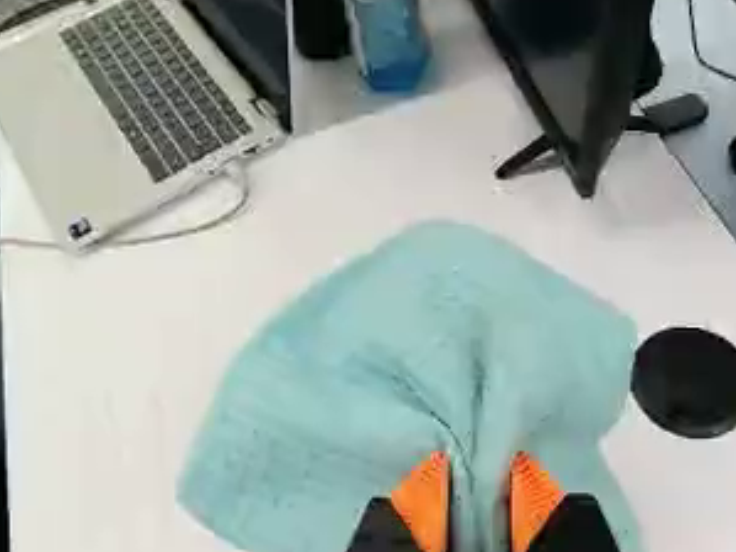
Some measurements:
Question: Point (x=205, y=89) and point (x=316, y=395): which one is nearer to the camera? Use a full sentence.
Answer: Between point (x=205, y=89) and point (x=316, y=395), the lens is nearest to point (x=316, y=395).

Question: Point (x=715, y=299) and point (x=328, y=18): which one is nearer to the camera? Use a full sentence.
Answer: Between point (x=715, y=299) and point (x=328, y=18), the lens is nearest to point (x=715, y=299).

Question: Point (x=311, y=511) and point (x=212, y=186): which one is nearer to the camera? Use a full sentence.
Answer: Between point (x=311, y=511) and point (x=212, y=186), the lens is nearest to point (x=311, y=511).

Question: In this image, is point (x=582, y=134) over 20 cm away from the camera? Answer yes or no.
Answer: yes

